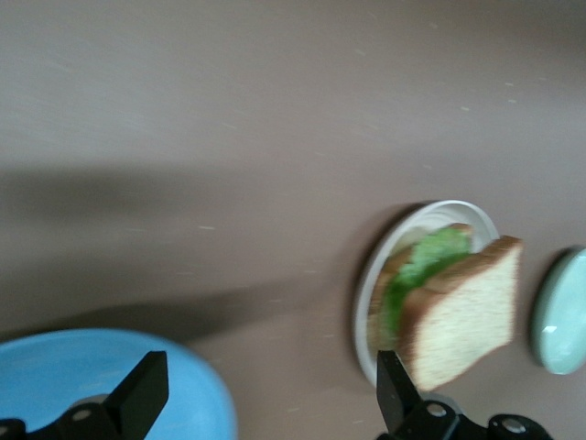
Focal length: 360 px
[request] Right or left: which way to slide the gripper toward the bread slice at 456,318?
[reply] right
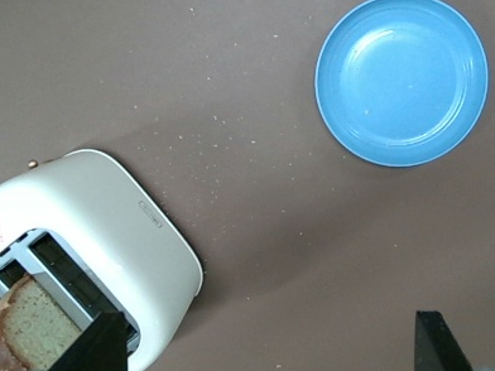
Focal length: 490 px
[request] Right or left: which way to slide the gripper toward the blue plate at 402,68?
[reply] right
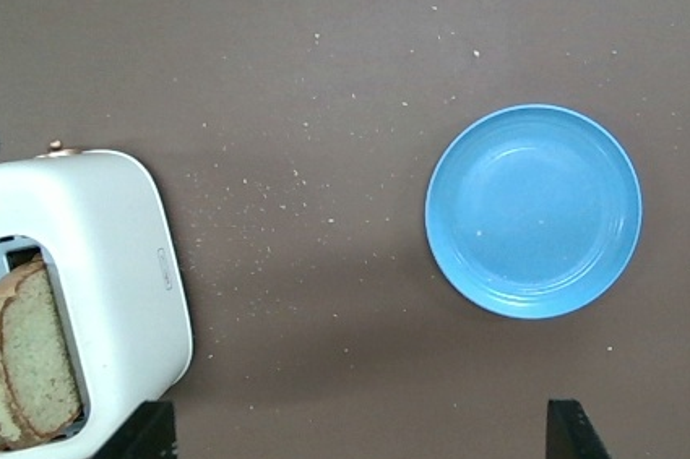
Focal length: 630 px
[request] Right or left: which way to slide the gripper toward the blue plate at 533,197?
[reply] right
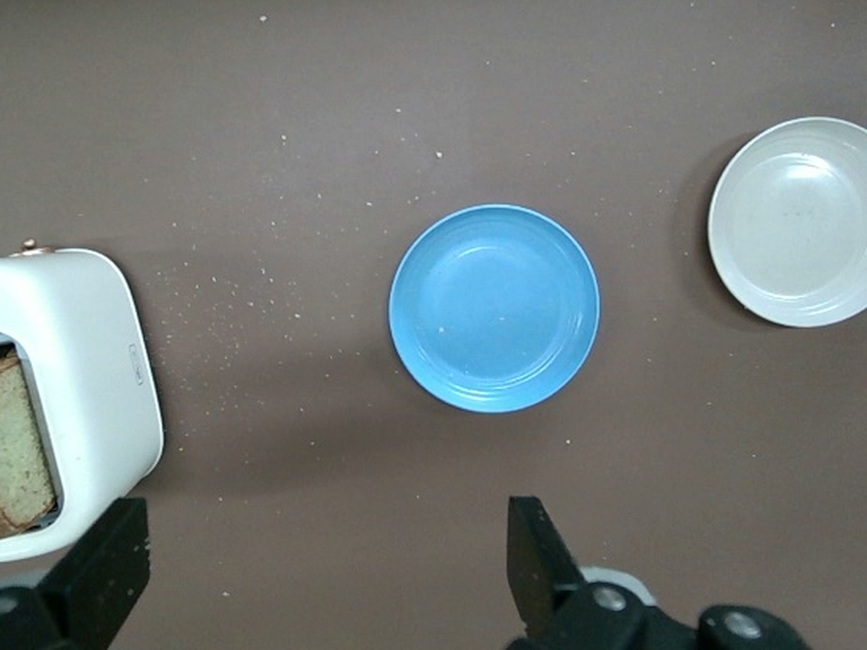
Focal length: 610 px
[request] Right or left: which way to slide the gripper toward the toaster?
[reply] left
